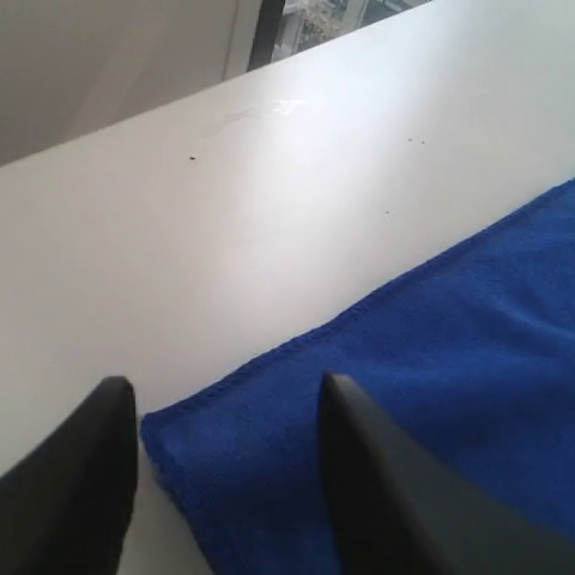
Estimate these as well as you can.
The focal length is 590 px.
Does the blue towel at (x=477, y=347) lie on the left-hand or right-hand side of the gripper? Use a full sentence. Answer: For alignment with the blue towel, the direction of travel is right.
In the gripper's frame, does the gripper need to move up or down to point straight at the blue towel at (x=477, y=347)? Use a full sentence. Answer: In the end effector's frame, the vertical direction toward the blue towel at (x=477, y=347) is down.
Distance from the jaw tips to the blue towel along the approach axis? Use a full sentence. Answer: Projected onto the approach axis, the distance from the fingertips to the blue towel comes to 10.1 centimetres.
